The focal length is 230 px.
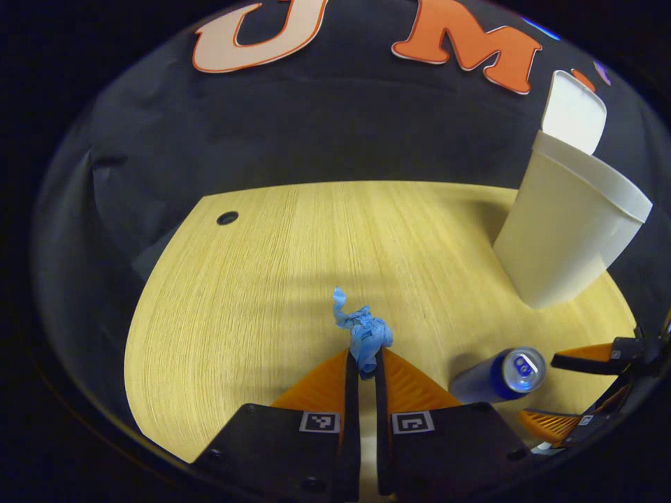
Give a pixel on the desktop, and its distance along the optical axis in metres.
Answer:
(247, 279), 0.331 metres

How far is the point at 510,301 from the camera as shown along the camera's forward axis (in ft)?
0.89

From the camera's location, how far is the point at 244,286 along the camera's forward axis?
320mm

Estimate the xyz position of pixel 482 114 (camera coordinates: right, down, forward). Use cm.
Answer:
(32.8, -37.5, 34.3)

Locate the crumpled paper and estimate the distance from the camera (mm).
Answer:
(362, 332), 140 mm

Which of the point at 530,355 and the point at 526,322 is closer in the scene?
the point at 530,355

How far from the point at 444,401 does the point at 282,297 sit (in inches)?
10.53

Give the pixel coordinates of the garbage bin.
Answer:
[565, 223]

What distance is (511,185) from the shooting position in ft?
1.72

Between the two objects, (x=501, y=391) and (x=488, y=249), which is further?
(x=488, y=249)

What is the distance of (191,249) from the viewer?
389 millimetres

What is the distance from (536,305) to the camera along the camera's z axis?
238 millimetres

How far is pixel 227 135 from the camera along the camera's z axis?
366 millimetres

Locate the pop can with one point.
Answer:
(502, 376)

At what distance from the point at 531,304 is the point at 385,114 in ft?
1.59

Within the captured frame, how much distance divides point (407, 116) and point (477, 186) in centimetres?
31.9

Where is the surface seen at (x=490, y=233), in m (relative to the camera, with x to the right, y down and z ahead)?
(0.317, -0.044, 0.380)

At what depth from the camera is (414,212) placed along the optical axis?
1.417 feet

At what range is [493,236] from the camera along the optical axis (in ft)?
1.23

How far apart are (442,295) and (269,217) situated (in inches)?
14.22

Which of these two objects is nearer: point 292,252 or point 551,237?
point 551,237
